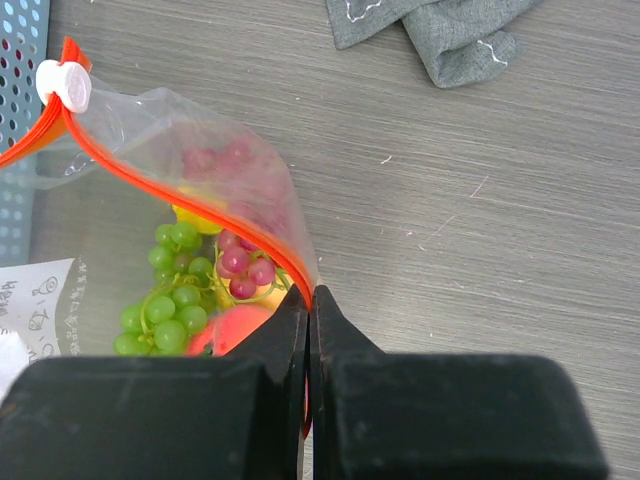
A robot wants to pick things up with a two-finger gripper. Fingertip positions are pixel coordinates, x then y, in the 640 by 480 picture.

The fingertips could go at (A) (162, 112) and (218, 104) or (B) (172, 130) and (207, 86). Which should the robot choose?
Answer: B

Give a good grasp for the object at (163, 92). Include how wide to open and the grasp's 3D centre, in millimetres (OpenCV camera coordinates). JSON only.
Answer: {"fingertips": [[167, 116], [185, 84]], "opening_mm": 34, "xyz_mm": [-128, -134, 362]}

